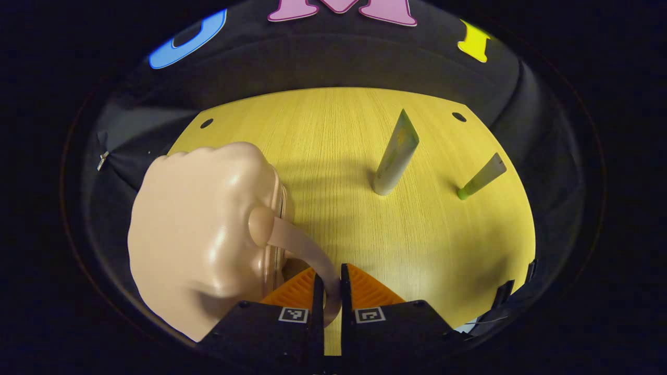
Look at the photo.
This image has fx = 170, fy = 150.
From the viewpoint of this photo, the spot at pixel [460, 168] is 286 mm away.
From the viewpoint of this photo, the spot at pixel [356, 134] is 334 mm away.
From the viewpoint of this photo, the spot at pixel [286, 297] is 83 mm away.
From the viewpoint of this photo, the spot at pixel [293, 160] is 305 mm away.
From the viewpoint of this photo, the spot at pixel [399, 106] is 382 mm away.
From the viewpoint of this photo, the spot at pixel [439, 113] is 377 mm away.
